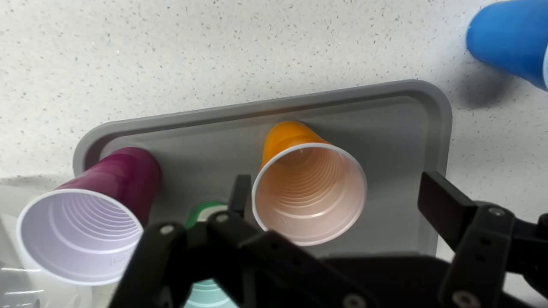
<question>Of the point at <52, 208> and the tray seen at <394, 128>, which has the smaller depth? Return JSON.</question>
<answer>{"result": "point at <52, 208>"}</answer>
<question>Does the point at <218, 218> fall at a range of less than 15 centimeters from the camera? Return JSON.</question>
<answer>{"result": true}</answer>
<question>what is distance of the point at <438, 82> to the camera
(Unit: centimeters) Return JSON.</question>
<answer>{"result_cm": 34.9}</answer>
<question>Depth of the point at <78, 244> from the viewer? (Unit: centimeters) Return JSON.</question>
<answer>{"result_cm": 27.9}</answer>
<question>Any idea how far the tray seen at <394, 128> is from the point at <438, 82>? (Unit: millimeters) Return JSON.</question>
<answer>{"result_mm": 68}</answer>
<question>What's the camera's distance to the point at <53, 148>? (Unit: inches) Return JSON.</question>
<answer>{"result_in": 13.1}</answer>
